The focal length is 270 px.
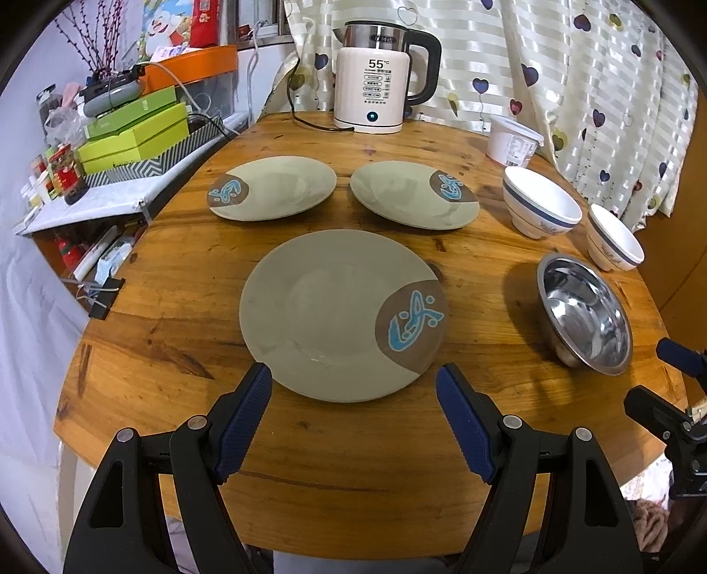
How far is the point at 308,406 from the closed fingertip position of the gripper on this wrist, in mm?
49

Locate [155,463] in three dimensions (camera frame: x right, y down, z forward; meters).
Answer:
(-0.061, 0.052, 0.056)

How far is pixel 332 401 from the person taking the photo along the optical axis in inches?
5.79

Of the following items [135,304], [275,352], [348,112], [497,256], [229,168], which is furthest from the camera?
[348,112]

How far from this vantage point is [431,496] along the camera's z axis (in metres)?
0.122

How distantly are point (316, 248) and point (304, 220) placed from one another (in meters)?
0.058

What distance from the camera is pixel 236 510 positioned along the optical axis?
110 mm

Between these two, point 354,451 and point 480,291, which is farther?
point 480,291

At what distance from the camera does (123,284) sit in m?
0.204

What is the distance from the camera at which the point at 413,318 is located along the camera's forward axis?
19.0cm

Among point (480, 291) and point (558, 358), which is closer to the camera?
point (558, 358)

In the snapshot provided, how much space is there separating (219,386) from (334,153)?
360 mm

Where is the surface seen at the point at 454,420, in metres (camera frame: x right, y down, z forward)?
(0.039, 0.048, 0.091)

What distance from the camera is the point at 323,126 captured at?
0.477m

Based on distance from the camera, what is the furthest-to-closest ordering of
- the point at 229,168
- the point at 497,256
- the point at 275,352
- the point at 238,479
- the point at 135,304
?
the point at 229,168
the point at 497,256
the point at 135,304
the point at 275,352
the point at 238,479

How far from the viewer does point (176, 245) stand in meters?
0.238

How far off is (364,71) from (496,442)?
0.532m

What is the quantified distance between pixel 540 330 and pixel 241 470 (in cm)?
25.4

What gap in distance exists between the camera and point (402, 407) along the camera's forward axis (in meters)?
0.158

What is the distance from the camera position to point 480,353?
18.3cm

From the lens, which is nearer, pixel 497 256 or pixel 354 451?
pixel 354 451

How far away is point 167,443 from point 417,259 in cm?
20.9

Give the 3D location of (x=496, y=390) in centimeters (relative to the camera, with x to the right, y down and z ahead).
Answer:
(10.2, 6.7, 16.5)

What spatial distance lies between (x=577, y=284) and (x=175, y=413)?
0.364 m

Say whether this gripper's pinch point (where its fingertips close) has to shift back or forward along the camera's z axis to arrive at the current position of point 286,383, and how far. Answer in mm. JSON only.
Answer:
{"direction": "forward", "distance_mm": 21}

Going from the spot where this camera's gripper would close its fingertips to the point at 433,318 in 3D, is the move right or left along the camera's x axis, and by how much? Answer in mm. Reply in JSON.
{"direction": "right", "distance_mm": 58}

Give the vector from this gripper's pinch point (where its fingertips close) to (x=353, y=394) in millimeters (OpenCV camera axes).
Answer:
(1, 23, 20)
